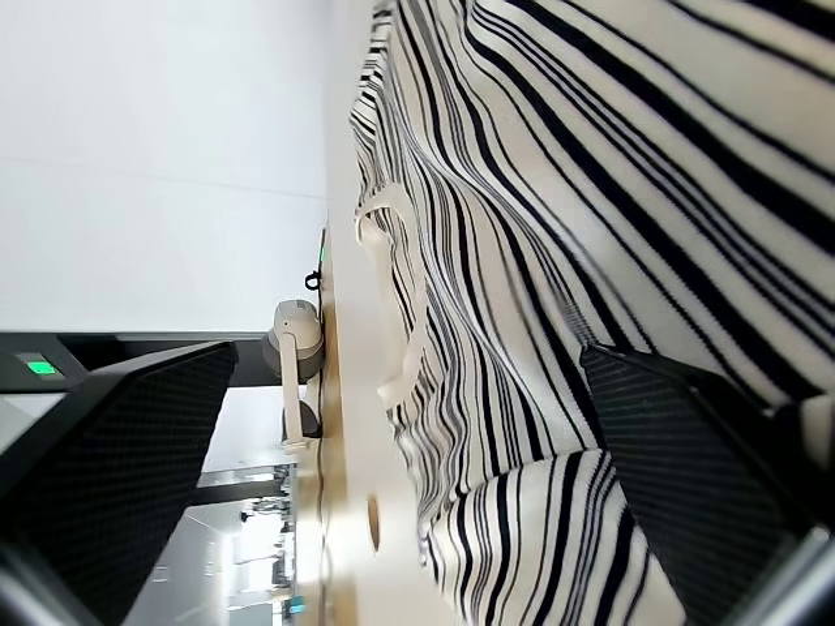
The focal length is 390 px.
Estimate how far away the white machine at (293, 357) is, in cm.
70.9
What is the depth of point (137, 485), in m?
0.063
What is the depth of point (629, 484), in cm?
7.3
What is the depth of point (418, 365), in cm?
22.1
